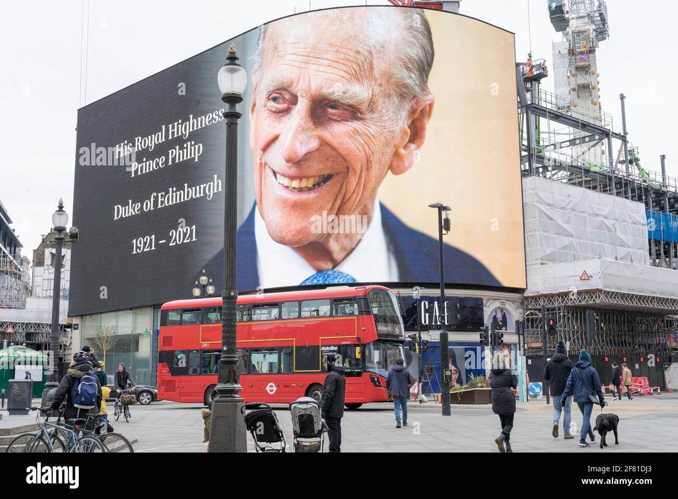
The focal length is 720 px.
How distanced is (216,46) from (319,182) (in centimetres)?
1665

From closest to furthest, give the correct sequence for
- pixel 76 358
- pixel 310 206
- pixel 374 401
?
pixel 76 358 → pixel 374 401 → pixel 310 206

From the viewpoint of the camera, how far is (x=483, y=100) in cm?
4828

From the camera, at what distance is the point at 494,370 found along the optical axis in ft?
42.2

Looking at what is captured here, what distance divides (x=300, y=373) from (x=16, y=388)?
35.2 ft

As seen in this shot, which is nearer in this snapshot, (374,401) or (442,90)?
(374,401)

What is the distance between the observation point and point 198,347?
30.6 m

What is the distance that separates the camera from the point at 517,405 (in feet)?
95.5

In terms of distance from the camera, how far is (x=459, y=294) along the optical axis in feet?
152

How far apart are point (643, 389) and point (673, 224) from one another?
26.9m

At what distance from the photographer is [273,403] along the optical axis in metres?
31.1

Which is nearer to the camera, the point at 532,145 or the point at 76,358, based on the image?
the point at 76,358

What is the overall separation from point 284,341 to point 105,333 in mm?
36500

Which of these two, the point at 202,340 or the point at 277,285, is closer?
the point at 202,340

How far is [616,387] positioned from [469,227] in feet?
50.0

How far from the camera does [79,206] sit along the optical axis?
64188mm

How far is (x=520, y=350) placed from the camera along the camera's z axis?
45375mm

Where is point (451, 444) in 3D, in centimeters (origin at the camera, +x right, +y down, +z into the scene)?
(233, 403, 1489)

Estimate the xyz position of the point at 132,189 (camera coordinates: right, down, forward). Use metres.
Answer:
(-17.11, -4.94, 59.78)

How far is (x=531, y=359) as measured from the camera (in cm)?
4362

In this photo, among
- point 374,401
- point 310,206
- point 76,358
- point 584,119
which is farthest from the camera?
point 584,119

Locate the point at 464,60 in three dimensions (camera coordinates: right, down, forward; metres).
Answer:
(8.39, -12.56, 48.12)

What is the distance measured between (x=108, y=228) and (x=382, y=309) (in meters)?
40.5
